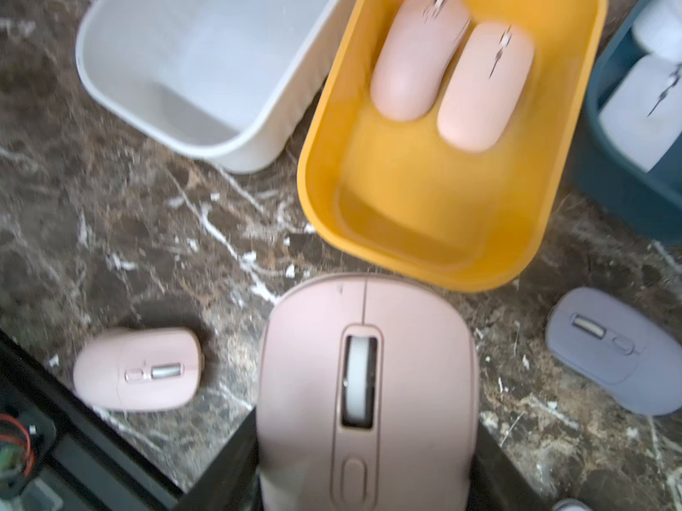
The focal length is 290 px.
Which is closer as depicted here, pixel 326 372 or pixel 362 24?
pixel 326 372

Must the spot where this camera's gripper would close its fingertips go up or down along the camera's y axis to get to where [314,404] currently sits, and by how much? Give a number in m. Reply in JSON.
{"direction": "up", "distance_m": 0.017}

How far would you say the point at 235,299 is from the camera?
0.856 ft

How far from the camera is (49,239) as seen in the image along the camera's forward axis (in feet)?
0.95

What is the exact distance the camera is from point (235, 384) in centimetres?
25.4

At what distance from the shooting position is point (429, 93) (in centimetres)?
23.5

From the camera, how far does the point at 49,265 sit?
0.942 ft

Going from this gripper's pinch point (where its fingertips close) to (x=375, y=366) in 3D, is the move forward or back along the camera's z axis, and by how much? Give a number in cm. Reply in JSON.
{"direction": "back", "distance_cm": 2.6}

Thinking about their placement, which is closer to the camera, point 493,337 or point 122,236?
point 493,337

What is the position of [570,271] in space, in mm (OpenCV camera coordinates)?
(192, 12, 226)

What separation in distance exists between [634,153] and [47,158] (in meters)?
0.52

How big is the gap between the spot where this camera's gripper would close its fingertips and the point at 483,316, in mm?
177

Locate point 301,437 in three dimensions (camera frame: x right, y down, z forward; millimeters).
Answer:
(-9, 40, 69)

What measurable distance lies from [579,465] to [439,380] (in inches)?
9.82

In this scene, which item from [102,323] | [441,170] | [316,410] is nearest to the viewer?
[316,410]

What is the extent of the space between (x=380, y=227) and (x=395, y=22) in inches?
6.23

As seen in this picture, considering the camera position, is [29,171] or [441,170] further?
[29,171]

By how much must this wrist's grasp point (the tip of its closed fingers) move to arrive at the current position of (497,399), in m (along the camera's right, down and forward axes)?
(0.120, 0.059, 0.129)

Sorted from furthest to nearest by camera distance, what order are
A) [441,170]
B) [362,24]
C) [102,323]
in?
[102,323] > [441,170] > [362,24]

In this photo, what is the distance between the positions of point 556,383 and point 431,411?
0.22 meters

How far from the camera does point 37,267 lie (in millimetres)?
288

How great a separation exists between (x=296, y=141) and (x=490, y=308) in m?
0.22

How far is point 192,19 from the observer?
0.28 metres

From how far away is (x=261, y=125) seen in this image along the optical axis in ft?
0.67

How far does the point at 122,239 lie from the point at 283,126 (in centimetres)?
18.1

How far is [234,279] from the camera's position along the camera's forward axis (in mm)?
263

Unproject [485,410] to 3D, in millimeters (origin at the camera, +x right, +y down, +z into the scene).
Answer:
(117, 117, 224)
